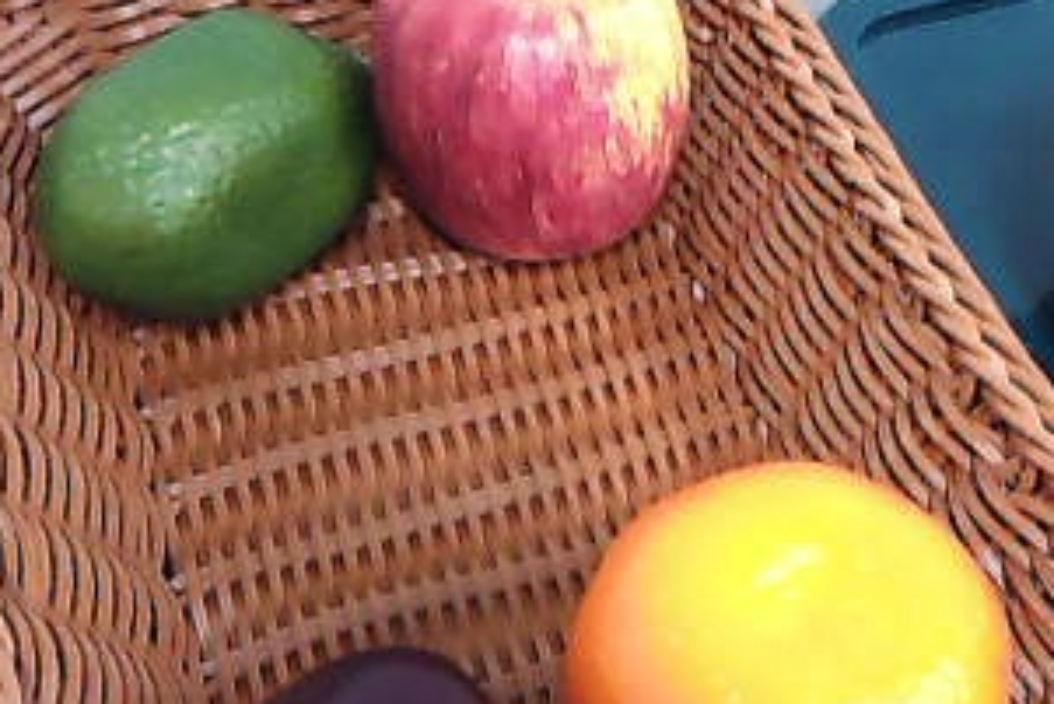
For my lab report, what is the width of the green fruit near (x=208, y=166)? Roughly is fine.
Approx. 0.05 m

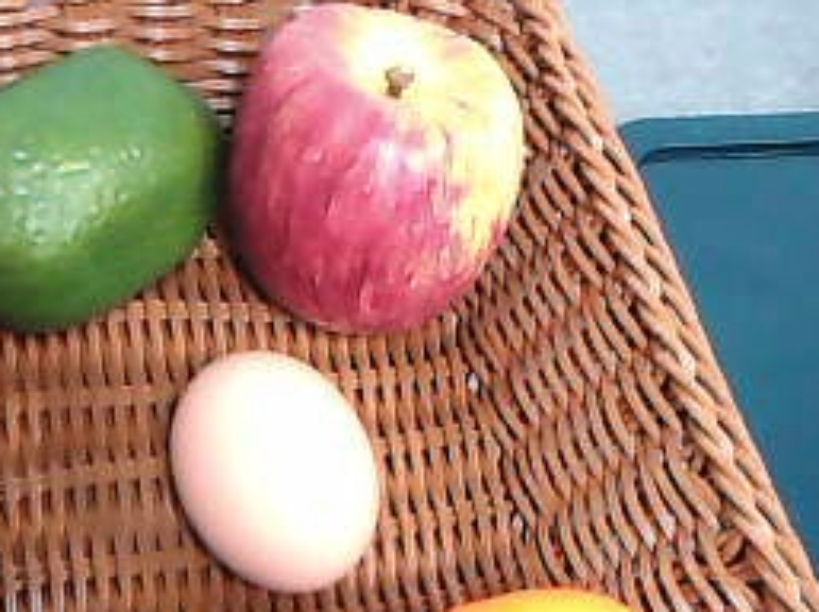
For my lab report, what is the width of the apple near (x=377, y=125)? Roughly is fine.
Approx. 0.07 m

